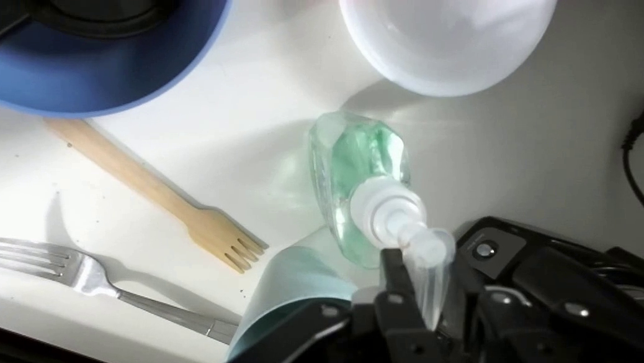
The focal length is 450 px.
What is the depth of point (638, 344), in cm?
10.5
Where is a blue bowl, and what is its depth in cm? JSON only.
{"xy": [53, 73], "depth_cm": 25.4}
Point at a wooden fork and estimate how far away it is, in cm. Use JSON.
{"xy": [215, 234], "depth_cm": 31.3}
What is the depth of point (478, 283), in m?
0.140
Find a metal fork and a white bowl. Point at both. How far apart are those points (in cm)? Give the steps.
Metal fork: at (44, 260), depth ≈ 30.2 cm
White bowl: at (444, 45), depth ≈ 30.3 cm
Offset in the image plane ≈ 30.1 cm
Depth offset = 30.3 - 30.2 = 0.1 cm
Straight-line distance = √(offset in the image plane² + depth offset²) = √(30.1² + 0.1²) = 30.1 cm
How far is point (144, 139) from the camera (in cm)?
29.3
